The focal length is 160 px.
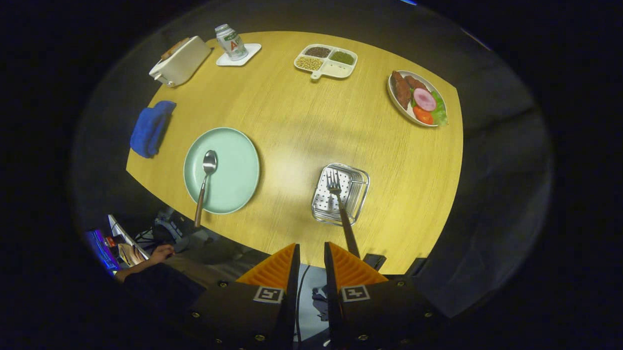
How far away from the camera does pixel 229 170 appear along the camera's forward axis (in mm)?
334

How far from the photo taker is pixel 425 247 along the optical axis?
32.6 cm

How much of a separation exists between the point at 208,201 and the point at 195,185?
58mm

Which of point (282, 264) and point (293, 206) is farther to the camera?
point (293, 206)

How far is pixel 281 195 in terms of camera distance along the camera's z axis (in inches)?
13.31

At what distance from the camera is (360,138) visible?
1.108 ft

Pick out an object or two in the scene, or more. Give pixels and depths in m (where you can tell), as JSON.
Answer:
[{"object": "food plate", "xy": [416, 98], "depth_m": 0.307}, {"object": "small bottle", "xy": [231, 42]}, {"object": "wire cutlery holder", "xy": [345, 194]}, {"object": "blue cloth", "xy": [150, 128]}, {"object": "counter", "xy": [300, 120], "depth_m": 0.341}, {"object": "toaster", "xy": [180, 61]}]

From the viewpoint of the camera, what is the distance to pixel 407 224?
330 mm

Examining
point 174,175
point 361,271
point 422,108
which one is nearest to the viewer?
point 361,271

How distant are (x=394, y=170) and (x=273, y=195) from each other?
0.273m

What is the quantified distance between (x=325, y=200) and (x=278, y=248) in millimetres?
169

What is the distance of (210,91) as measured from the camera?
1.131 ft

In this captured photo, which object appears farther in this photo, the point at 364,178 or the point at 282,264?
the point at 364,178

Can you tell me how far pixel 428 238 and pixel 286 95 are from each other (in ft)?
1.832

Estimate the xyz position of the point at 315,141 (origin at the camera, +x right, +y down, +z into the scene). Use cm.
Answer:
(0.8, -8.2, 33.9)

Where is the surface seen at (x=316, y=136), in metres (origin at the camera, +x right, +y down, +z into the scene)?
(0.010, -0.095, 0.340)

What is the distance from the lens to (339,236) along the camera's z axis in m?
0.334

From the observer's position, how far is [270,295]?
0.194 feet
